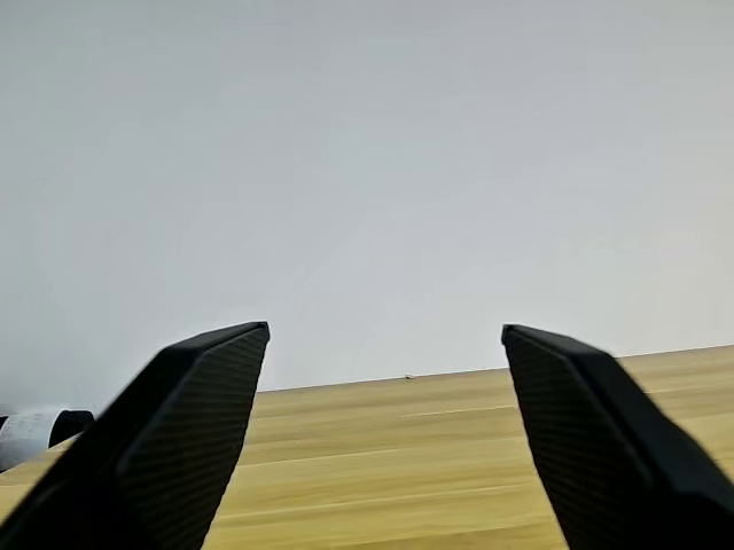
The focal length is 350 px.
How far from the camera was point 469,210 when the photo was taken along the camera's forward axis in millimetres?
732

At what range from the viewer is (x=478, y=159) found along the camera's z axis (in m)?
0.706

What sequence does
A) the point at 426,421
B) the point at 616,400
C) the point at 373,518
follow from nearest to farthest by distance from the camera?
1. the point at 616,400
2. the point at 373,518
3. the point at 426,421

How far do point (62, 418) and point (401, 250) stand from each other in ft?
2.665

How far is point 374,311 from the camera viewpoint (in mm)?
769

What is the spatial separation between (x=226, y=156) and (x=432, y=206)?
16.49 inches

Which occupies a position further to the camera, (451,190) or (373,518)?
(451,190)

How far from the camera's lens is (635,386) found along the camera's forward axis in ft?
0.199

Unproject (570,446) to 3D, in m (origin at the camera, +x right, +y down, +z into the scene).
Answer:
(0.038, 0.028, 0.067)

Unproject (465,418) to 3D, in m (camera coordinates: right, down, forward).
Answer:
(0.158, 0.206, 0.594)

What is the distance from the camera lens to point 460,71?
0.657m

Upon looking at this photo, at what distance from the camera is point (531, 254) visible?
29.96 inches

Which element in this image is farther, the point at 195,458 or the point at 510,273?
the point at 510,273

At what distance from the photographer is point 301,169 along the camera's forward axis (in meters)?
0.685

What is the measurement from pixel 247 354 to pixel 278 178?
670mm

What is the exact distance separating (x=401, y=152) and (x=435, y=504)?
602mm

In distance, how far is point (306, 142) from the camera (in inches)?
26.50

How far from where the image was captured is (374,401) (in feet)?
2.299

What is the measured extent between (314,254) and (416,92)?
0.372 metres

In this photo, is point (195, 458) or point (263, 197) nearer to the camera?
point (195, 458)

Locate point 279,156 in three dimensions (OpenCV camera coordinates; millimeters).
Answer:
(-181, -277, 676)

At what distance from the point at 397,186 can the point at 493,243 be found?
24.3 cm

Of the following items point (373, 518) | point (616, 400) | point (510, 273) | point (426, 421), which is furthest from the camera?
point (510, 273)
